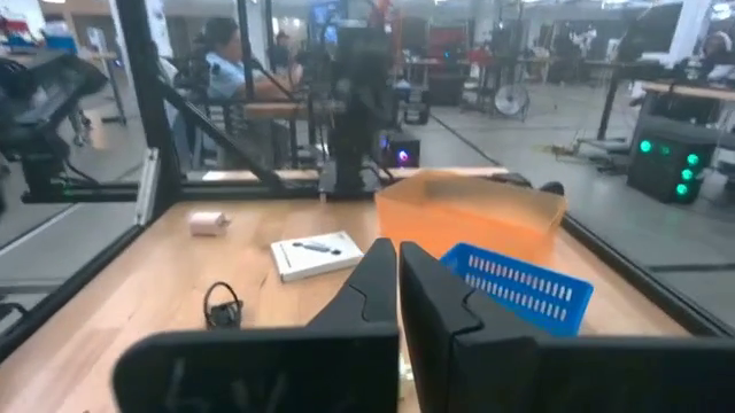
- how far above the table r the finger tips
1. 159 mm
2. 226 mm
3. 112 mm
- 2. 226 mm
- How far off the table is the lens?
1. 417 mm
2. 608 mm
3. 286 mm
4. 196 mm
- 3. 286 mm
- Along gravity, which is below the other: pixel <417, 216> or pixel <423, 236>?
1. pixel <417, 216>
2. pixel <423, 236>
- 2. pixel <423, 236>
